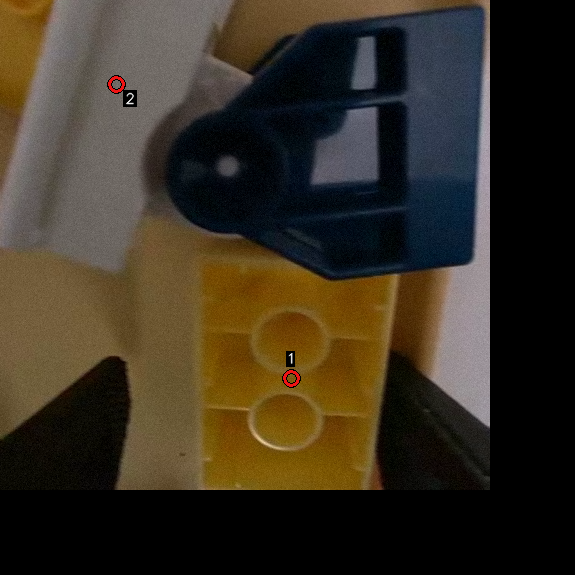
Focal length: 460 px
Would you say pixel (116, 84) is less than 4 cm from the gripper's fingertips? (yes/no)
No
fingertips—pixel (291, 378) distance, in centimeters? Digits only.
1.8
